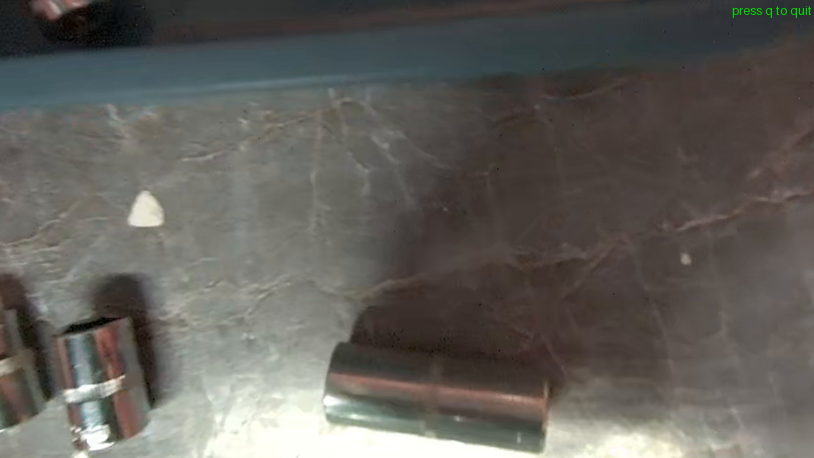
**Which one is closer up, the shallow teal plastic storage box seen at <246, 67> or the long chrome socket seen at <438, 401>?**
the shallow teal plastic storage box

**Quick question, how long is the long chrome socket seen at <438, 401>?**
50 millimeters

